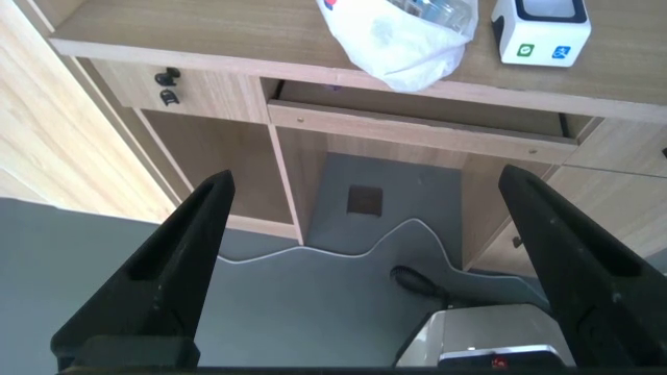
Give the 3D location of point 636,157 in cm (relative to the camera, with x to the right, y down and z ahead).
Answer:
(46.6, -5.6, 51.4)

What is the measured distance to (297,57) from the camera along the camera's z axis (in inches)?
18.68

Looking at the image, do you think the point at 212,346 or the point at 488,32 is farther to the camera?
the point at 212,346

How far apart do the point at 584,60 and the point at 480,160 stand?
526 millimetres

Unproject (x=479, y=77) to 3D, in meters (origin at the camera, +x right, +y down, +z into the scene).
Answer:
(0.198, -0.154, 0.448)

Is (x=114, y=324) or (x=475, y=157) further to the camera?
(x=475, y=157)

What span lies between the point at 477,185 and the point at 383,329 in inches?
18.98

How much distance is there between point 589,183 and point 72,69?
886mm

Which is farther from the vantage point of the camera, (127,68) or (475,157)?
(475,157)

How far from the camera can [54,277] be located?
40.91 inches

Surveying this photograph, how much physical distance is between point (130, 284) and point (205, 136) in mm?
887

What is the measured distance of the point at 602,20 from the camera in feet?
1.700

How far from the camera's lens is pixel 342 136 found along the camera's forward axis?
118.4 cm

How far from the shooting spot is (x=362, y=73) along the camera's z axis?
17.95 inches

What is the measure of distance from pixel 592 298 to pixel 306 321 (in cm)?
94.1

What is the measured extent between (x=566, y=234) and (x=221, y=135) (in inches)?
38.74

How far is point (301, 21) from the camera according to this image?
51.9cm

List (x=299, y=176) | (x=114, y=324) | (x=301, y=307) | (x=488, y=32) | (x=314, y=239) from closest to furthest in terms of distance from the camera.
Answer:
1. (x=114, y=324)
2. (x=488, y=32)
3. (x=299, y=176)
4. (x=301, y=307)
5. (x=314, y=239)

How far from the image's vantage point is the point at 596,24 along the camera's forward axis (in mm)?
512

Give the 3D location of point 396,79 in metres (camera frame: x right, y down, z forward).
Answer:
(0.081, -0.140, 0.416)

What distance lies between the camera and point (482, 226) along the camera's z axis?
87.4cm

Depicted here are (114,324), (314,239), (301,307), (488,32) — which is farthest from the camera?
(314,239)

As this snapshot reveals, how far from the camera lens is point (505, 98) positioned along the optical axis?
448 millimetres
